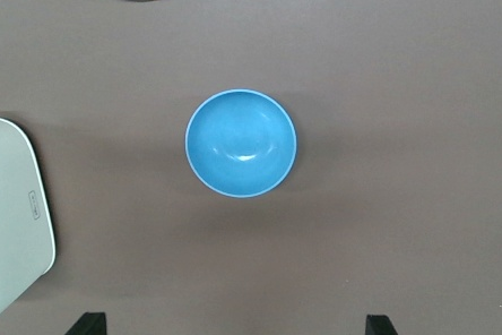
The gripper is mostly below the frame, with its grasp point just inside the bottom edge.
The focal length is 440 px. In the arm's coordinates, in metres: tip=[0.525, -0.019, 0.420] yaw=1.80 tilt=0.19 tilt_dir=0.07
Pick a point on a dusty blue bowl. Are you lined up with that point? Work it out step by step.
Dusty blue bowl: at (240, 143)
Spot straight below the gripper: (267, 119)
Offset right in the image ≈ -0.035 m
Offset up in the image ≈ -0.032 m
Image right, in the arm's axes = (cos(yaw), sin(yaw)) = (cos(1.80), sin(1.80)) = (-0.227, 0.974)
Image up, in the arm's axes = (-sin(yaw), cos(yaw)) = (-0.974, -0.227)
Move = offset right × image right + offset up × image up = -0.035 × (-0.227, 0.974) + (-0.032) × (-0.974, -0.227) = (0.039, -0.027) m
Target = tip + move = (0.525, -0.019) + (0.039, -0.027) = (0.564, -0.046) m
Length of the move = √(0.039² + (-0.027)²) = 0.047 m
Lined up (within 0.02 m)? 0.047 ≥ 0.02, so no
